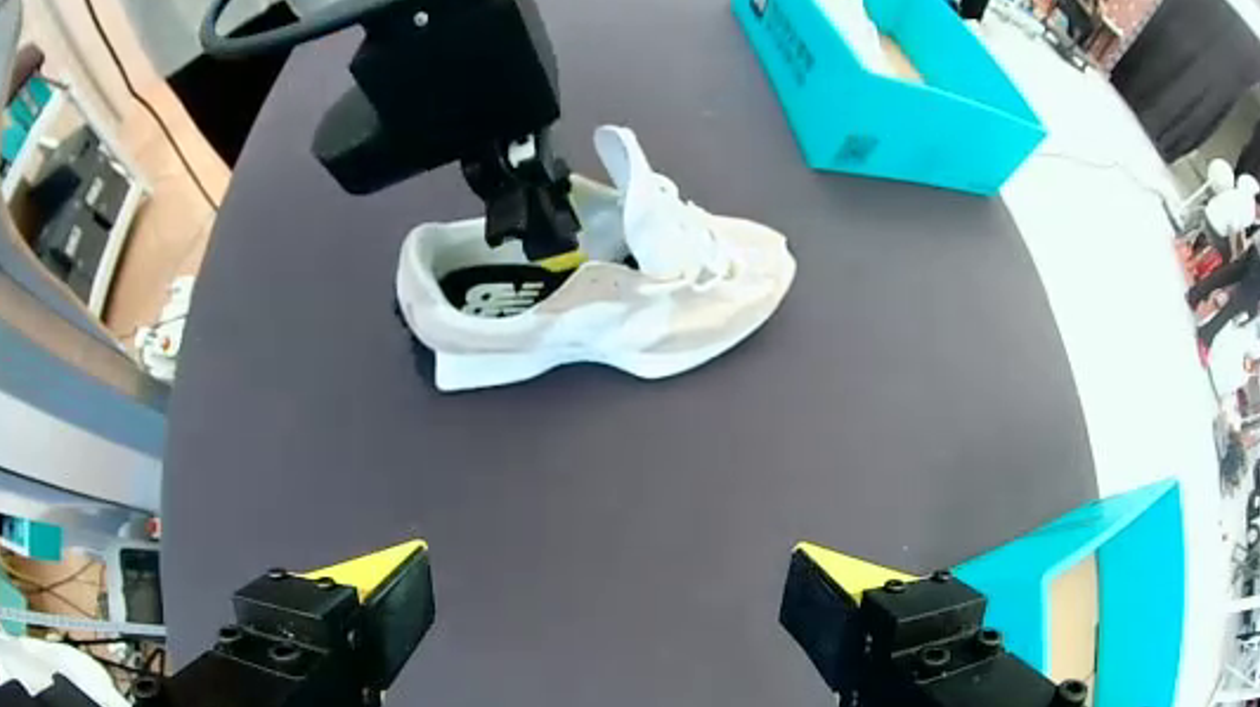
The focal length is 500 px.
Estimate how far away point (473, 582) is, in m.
0.311
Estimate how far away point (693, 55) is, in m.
0.519
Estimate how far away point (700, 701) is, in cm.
29.2
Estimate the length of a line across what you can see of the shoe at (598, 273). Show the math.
Physical span: about 21.4 cm
Opposite edges: (435, 363), (707, 215)
Span in the image = sqrt((707 - 435)^2 + (363 - 215)^2) = 310 px
